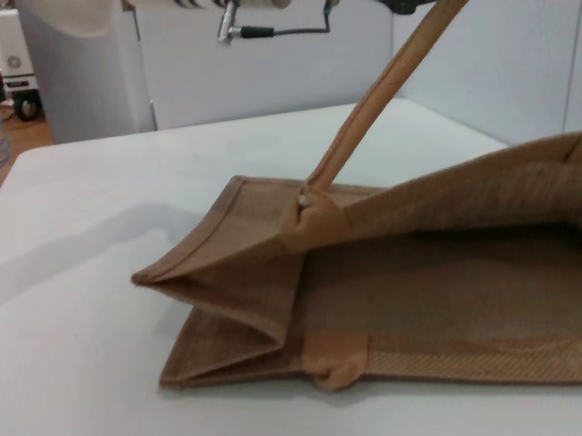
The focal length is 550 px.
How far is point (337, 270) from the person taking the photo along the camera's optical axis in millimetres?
382

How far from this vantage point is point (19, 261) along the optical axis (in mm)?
461

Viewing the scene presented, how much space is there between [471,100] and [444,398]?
20.43 inches

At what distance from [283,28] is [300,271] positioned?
1.833 ft

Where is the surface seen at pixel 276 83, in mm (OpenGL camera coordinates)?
(-32, 213, -861)

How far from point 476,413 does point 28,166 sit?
61.0 centimetres

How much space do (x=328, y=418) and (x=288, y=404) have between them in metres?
0.023

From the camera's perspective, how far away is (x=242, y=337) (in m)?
0.320

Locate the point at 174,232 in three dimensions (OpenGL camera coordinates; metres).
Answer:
(-0.110, -0.011, -0.491)

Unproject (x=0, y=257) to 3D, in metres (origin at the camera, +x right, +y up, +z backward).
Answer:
(-0.250, -0.032, -0.468)

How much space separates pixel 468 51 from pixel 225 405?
580 millimetres

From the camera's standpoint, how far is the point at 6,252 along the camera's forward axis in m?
0.477

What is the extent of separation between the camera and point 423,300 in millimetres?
349

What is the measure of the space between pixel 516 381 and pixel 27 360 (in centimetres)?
28.4

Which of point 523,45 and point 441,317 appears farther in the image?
point 523,45

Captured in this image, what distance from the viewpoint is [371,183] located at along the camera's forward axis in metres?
0.568

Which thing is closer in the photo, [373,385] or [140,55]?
[373,385]

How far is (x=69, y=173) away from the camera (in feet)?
2.153

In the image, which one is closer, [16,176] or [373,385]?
[373,385]

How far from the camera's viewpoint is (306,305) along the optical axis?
0.349 meters

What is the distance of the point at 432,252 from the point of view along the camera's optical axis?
1.314 ft
